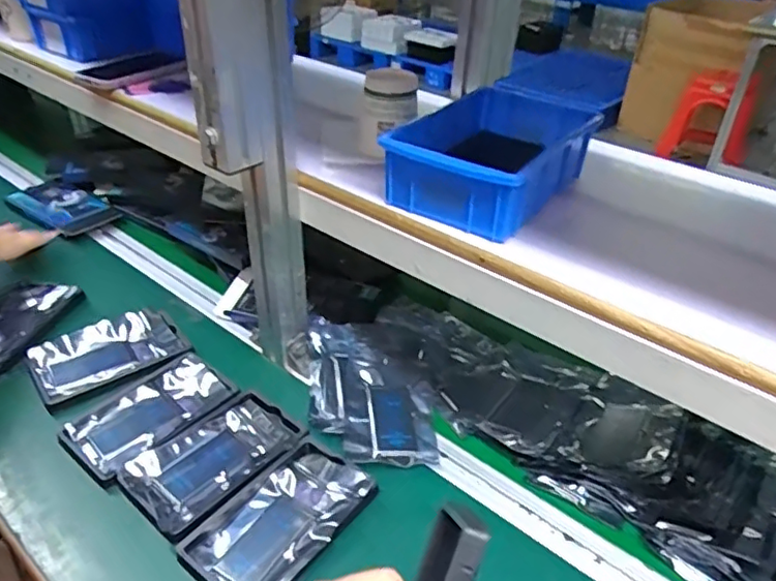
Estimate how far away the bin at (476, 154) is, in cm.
58.8
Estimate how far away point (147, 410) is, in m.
0.63
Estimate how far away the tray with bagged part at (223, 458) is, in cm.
60.0
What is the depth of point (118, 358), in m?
0.69
